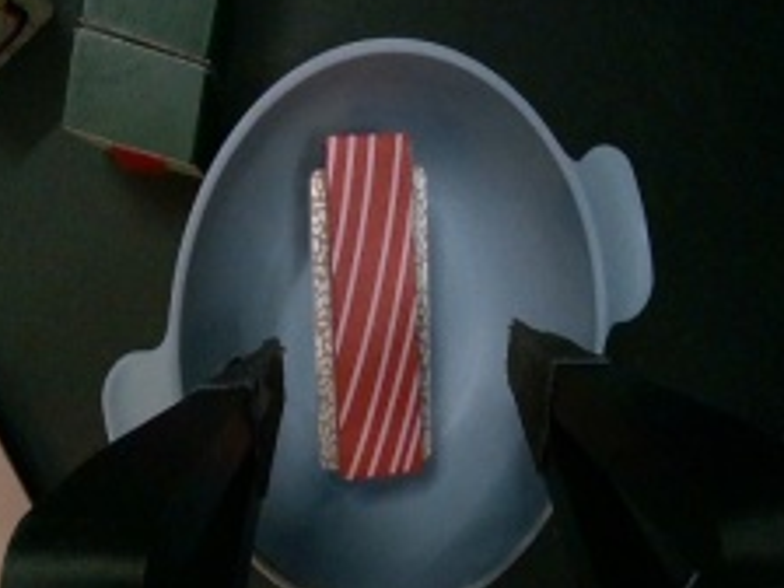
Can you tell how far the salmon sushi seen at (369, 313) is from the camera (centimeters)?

17.8 cm.

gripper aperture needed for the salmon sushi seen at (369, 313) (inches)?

1.4 in.

